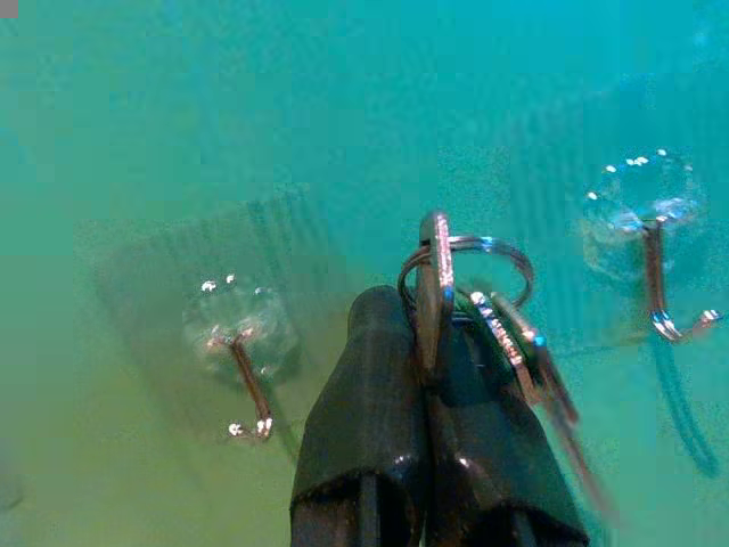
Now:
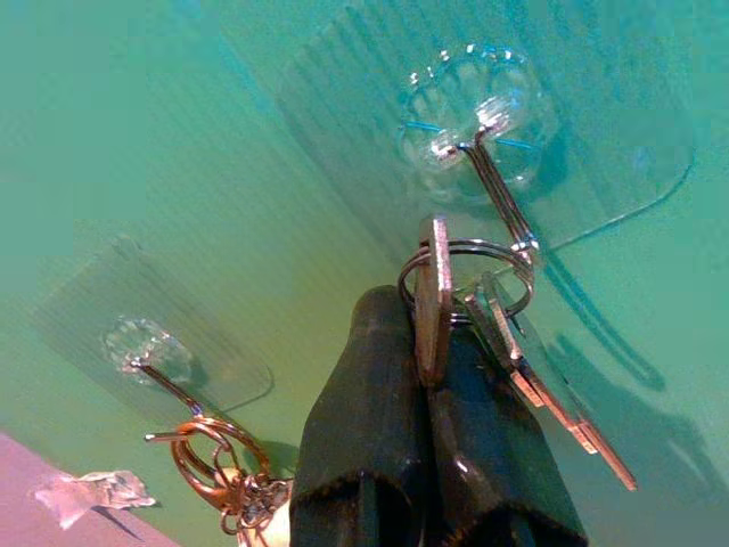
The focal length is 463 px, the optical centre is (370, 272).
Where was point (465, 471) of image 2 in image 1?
on the gripper
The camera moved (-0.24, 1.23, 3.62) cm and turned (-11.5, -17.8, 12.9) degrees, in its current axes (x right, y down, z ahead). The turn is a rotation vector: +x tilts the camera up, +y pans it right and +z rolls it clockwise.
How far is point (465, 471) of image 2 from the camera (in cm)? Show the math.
Match in image 1: it moves with the camera, so can't triangulate
Depth ≈ 5.8 cm
